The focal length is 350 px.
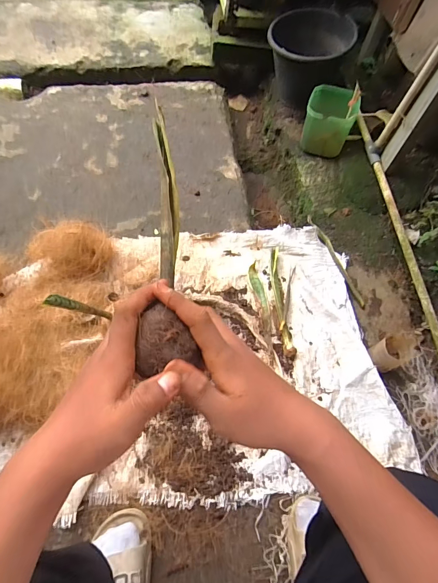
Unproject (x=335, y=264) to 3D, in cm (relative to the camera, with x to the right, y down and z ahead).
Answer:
(32.3, -7.4, 95.5)

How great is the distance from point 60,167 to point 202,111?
0.537 m

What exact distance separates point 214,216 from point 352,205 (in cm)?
44.2

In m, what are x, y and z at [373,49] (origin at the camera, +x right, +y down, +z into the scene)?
(0.572, -0.901, 1.282)

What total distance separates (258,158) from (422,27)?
601mm

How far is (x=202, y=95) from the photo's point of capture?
4.208 feet

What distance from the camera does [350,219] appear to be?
3.517 feet

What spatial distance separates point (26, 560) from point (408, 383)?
85.6 cm

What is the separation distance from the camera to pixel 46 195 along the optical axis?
1.020 metres

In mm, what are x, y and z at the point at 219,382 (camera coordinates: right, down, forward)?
(1, 70, 263)

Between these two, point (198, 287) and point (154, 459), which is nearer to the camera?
point (154, 459)

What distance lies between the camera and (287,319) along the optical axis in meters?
0.895

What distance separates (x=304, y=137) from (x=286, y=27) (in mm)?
395

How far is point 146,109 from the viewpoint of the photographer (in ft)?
3.998

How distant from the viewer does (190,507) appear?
2.240 feet

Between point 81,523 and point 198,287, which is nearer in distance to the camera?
point 81,523

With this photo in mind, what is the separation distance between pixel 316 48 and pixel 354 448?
4.518 feet

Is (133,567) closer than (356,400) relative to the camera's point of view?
Yes

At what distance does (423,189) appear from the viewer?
107.1 cm

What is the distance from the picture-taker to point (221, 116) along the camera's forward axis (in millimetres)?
1246

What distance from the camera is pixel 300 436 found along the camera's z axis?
0.261 metres

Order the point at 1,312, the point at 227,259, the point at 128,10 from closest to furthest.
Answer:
the point at 1,312
the point at 227,259
the point at 128,10

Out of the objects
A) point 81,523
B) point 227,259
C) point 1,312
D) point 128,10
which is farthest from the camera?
point 128,10
